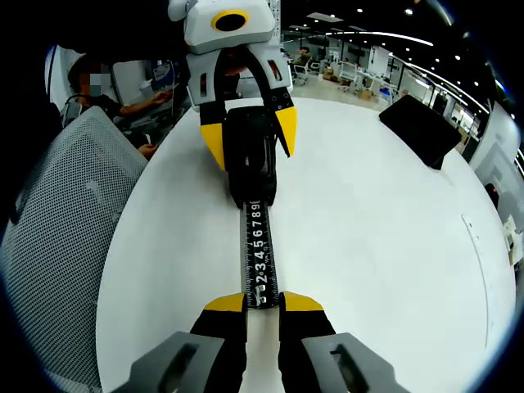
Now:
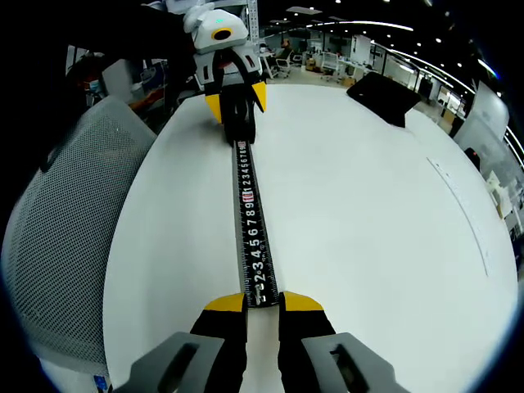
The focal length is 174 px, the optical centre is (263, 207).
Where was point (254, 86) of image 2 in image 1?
[278, 113]
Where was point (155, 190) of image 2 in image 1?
[136, 265]
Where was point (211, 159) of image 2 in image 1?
[209, 229]
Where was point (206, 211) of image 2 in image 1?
hidden
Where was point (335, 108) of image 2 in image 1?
[371, 142]
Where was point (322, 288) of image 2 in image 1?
out of view
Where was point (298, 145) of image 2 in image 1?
[332, 215]
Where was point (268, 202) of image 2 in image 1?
hidden
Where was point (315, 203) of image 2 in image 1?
[345, 323]
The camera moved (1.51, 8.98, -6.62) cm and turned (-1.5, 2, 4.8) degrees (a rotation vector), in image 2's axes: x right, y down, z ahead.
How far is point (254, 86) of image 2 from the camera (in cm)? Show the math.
Same point in image 1: (278, 113)
Lens distortion: too large to triangulate
Depth by eye ≈ 20.8 cm
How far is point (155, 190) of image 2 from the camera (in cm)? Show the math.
Same point in image 1: (136, 265)
Lens distortion: too large to triangulate
Depth by eye ≈ 19.9 cm
